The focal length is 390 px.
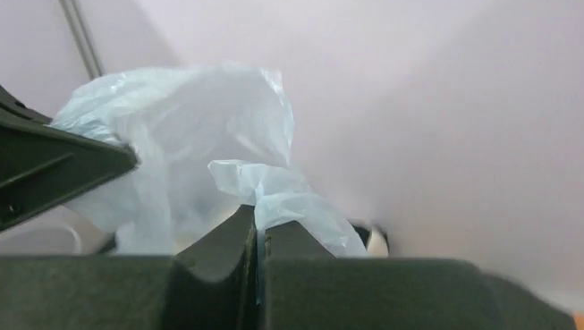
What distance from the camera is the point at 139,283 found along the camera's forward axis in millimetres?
33

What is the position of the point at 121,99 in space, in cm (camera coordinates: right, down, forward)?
(-11.5, -4.4, 25.3)

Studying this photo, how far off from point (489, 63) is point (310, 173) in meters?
0.417

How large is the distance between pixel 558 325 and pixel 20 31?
3.991 feet

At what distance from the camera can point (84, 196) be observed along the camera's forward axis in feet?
0.820

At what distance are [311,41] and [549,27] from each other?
1.201 ft

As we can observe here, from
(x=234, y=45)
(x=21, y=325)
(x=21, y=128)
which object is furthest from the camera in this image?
(x=234, y=45)

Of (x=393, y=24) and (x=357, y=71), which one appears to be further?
(x=357, y=71)

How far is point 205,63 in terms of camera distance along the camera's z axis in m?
0.817

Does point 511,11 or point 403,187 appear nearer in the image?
point 511,11

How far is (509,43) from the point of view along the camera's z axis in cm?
57.3

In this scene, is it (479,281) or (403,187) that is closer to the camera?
(479,281)

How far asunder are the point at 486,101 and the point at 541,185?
7.28 inches

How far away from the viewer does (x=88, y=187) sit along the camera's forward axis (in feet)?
0.756

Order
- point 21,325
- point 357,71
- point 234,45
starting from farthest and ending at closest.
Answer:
point 234,45 > point 357,71 > point 21,325

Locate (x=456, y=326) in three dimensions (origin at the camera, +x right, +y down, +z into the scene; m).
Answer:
(0.013, 0.013, 0.031)

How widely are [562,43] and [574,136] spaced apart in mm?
155

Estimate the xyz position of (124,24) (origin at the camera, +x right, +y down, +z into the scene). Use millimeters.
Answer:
(-385, -323, 855)

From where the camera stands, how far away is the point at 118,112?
0.247 metres

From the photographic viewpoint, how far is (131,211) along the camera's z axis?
0.258 m

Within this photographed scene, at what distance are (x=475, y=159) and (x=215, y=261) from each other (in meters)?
0.710

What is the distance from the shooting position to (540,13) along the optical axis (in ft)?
1.763

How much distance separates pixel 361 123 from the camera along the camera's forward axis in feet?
2.453
